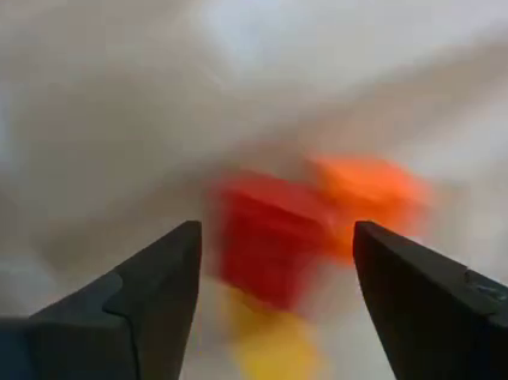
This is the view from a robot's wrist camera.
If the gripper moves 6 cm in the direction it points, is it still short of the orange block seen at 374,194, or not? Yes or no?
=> no
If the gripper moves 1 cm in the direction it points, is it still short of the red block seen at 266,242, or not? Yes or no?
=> yes
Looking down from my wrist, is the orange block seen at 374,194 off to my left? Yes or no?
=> no
